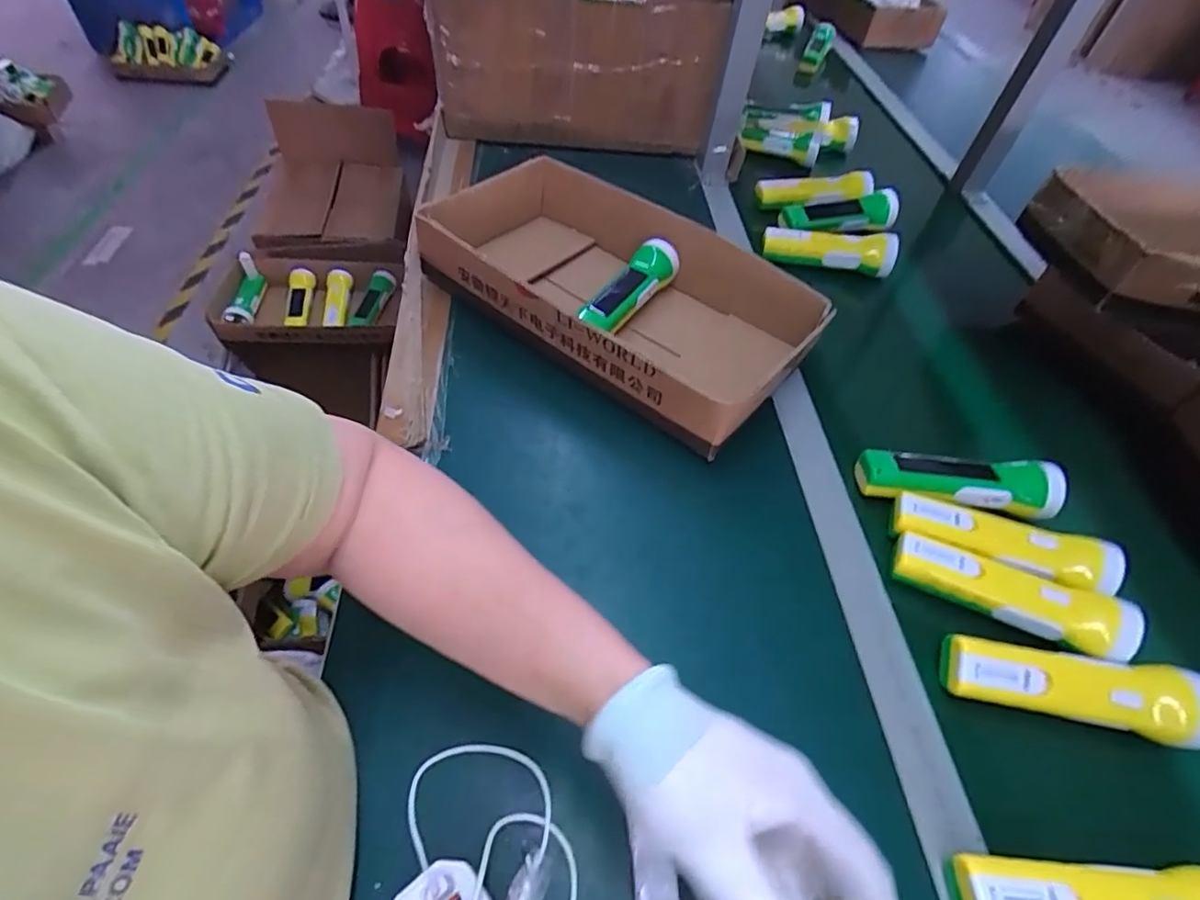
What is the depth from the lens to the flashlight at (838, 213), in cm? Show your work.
Edges: (777, 225), (900, 202)
Real span across the view: about 18.2 cm
Span in the image = sqrt((900 - 777)^2 + (225 - 202)^2) = 125 px
Focal length: about 570 px
Depth = focal length * real span / span in the image = 570 * 18.2 / 125 = 83.0 cm
